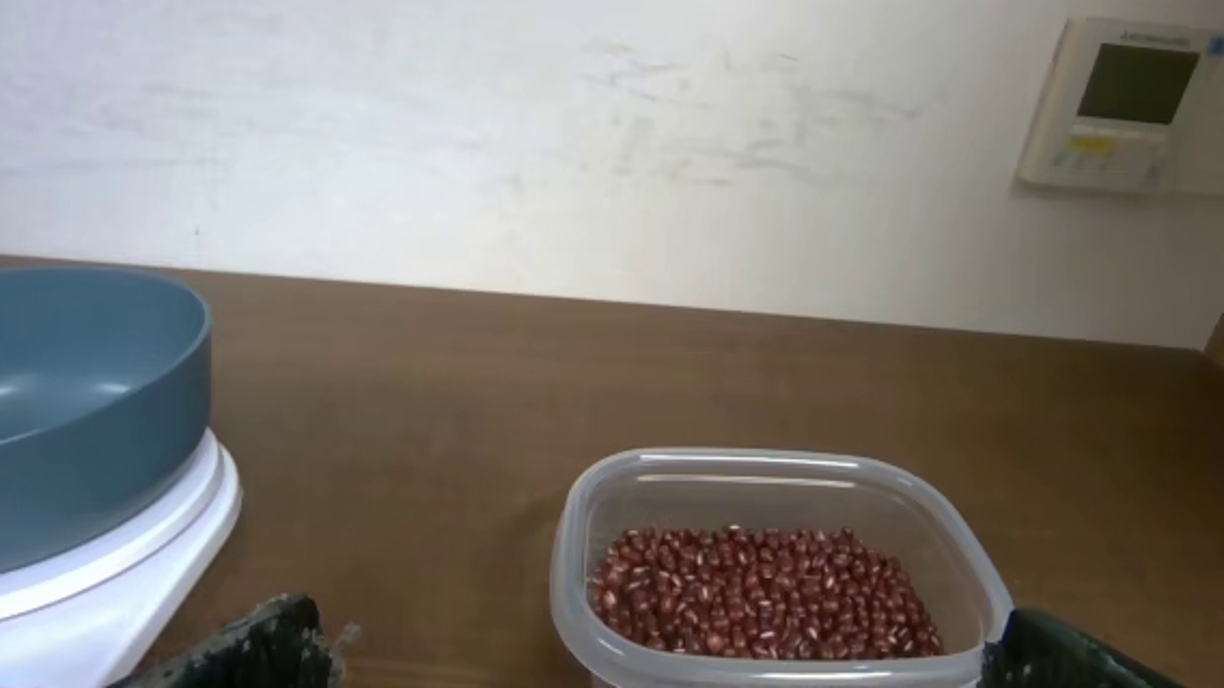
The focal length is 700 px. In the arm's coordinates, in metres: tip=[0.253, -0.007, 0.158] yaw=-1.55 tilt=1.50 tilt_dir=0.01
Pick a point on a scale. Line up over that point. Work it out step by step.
Scale: pixel (80, 607)
Going straight down, the gripper lands: below the picture
Gap right in the picture ~ -0.210 m
Gap up in the picture ~ 0.120 m
Picture right, in the arm's axes = (cos(yaw), sin(yaw)) = (cos(-1.55), sin(-1.55)) = (0.021, -1.000)
Picture up, in the arm's axes = (-sin(yaw), cos(yaw)) = (1.000, 0.021)
Move = gap right * picture right + gap up * picture up = -0.210 * (0.021, -1.000) + 0.120 * (1.000, 0.021) = (0.116, 0.213) m
Target = tip + move = (0.253, -0.007) + (0.116, 0.213) = (0.369, 0.206) m
Length of the move = sqrt(0.116**2 + 0.213**2) = 0.243 m
Lined up to begin with (within 0.02 m)? 0.243 >= 0.02, so no
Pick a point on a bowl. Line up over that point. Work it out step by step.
Bowl: pixel (95, 331)
Going straight down, the gripper lands: below the picture
Gap right in the picture ~ -0.276 m
Gap up in the picture ~ 0.244 m
Picture right, in the arm's axes = (cos(yaw), sin(yaw)) = (cos(-1.55), sin(-1.55)) = (0.021, -1.000)
Picture up, in the arm's axes = (-sin(yaw), cos(yaw)) = (1.000, 0.021)
Move = gap right * picture right + gap up * picture up = -0.276 * (0.021, -1.000) + 0.244 * (1.000, 0.021) = (0.238, 0.281) m
Target = tip + move = (0.253, -0.007) + (0.238, 0.281) = (0.491, 0.274) m
Length of the move = sqrt(0.238**2 + 0.281**2) = 0.368 m
Lined up to begin with (within 0.02 m)? 0.368 >= 0.02, so no
